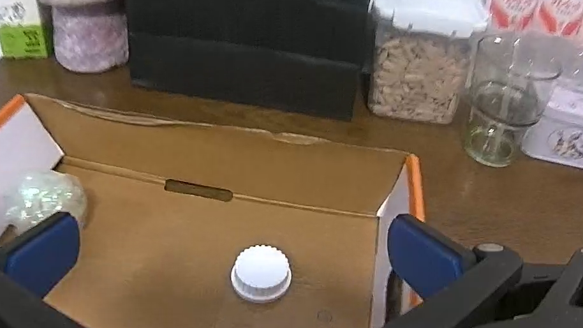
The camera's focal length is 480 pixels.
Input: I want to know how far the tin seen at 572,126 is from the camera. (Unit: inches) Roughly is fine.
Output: 15 inches.
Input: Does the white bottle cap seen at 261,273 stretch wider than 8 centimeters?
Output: Nope.
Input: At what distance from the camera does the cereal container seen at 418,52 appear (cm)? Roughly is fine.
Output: 43 centimeters.
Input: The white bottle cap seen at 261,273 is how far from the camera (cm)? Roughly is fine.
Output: 31 centimeters.
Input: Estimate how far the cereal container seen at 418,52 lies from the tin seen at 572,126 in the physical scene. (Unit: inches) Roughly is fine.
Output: 7 inches.
